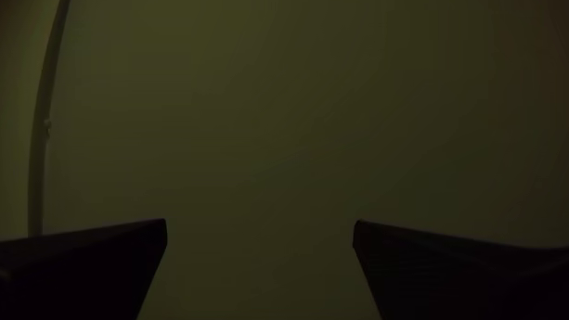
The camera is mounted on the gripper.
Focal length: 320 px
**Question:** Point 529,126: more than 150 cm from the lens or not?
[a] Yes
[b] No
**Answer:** b

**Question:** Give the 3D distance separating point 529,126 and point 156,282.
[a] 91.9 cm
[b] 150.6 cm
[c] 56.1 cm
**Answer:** a

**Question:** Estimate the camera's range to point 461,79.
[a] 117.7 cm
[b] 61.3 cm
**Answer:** b

